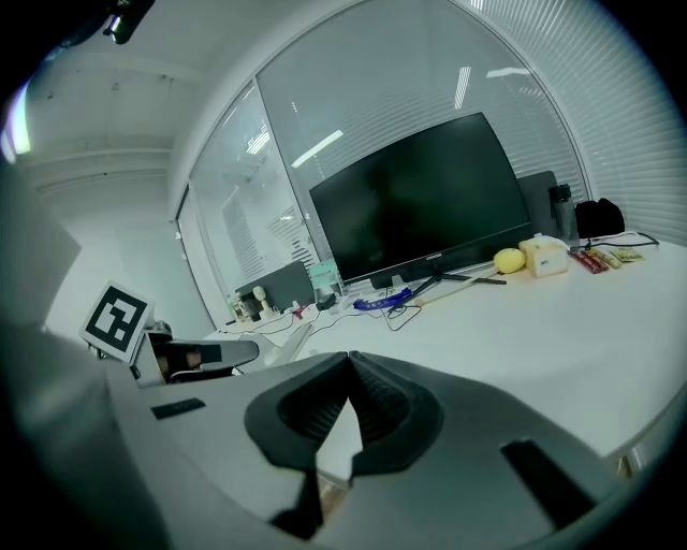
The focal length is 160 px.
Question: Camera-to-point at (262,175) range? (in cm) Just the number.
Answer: 81.9

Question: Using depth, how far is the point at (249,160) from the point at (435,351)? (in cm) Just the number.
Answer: 130.1

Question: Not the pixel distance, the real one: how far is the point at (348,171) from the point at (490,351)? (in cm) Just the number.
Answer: 55.7

